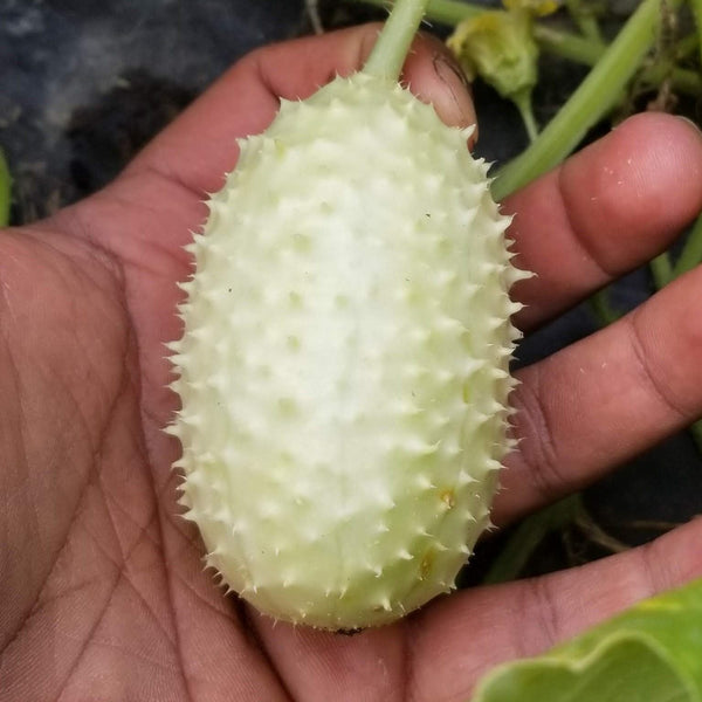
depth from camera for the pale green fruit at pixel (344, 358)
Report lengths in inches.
9.9 inches
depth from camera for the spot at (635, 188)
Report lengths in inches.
11.4 inches
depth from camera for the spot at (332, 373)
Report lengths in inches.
9.9 inches
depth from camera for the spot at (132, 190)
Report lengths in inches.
12.8 inches
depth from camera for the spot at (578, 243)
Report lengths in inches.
11.9 inches
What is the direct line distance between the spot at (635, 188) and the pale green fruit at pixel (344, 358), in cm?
6.8 centimeters
